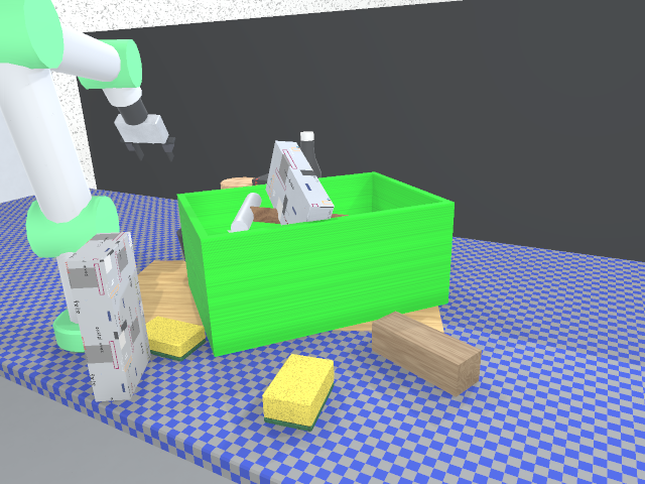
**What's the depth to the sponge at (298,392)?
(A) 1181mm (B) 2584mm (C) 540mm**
C

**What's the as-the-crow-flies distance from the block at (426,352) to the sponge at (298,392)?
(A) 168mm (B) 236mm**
A

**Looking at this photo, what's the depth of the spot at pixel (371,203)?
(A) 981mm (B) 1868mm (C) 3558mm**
A

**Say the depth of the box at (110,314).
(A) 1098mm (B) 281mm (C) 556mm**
C

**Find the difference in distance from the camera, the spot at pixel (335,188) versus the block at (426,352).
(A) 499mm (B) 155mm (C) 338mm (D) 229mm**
C

